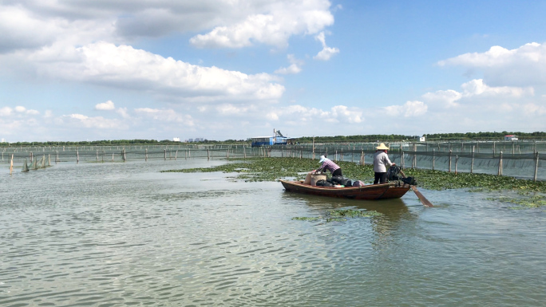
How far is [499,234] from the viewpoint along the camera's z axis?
32.5 feet

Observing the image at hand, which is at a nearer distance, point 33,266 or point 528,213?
point 33,266

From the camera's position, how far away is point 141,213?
14.5m

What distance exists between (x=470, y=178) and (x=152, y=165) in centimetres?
3529

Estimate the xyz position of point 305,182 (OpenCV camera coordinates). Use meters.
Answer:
(1.47, 1.31, 19.06)

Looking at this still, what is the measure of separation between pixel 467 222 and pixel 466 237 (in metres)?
1.96

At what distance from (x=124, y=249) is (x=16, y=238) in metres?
3.58

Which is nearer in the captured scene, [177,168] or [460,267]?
[460,267]

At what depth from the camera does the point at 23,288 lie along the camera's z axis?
23.2ft

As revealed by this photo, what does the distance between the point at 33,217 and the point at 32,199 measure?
5525mm

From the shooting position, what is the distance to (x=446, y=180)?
21.8 m

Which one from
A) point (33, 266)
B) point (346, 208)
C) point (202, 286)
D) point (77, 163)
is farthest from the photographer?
point (77, 163)

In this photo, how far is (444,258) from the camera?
8.12 metres

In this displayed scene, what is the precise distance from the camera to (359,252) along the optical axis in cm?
883

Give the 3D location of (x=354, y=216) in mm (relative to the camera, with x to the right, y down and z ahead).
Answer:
(2532, 1951, 12953)

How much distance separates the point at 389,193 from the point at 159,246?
918 cm

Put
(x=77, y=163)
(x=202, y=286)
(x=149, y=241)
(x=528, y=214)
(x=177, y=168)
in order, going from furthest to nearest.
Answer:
1. (x=77, y=163)
2. (x=177, y=168)
3. (x=528, y=214)
4. (x=149, y=241)
5. (x=202, y=286)

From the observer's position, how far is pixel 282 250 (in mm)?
9070

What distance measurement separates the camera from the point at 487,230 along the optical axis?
1046 cm

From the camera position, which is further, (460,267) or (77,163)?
(77,163)

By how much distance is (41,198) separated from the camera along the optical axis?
19172 millimetres

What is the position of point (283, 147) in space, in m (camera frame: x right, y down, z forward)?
(1.61, -0.83, 62.34)

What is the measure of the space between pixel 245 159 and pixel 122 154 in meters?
21.3
